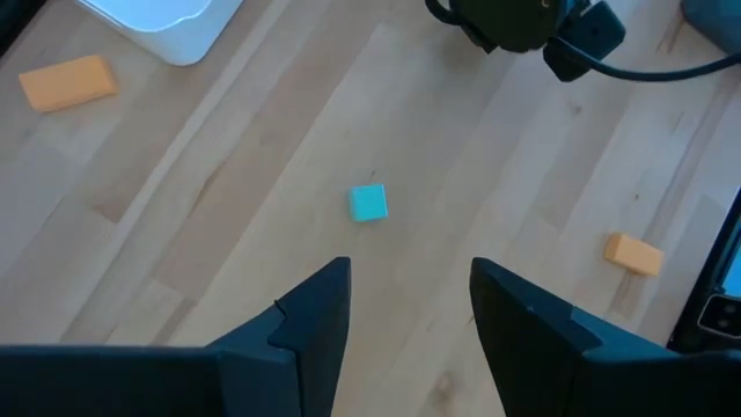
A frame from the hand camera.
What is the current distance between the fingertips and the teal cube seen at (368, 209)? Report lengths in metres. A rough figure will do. It measures 0.24 m.
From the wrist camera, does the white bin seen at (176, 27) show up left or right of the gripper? Easy: left.
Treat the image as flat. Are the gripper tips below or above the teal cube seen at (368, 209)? In the image, the gripper tips are below the teal cube seen at (368, 209).
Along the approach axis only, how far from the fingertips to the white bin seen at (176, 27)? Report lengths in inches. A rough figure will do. 8 in forward.
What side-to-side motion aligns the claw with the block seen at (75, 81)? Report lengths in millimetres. 263 mm to the left, roughly.
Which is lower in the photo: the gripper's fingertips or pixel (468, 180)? In the photo, the gripper's fingertips appear lower than pixel (468, 180).
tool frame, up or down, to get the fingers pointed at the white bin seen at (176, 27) In the tool frame, pointing straight at the white bin seen at (176, 27) requires the gripper to move up.
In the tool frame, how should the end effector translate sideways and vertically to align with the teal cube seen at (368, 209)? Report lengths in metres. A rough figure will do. Move 0.02 m to the left and 0.06 m down.
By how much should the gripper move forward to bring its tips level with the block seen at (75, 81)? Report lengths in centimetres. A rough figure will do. Still 23 cm.
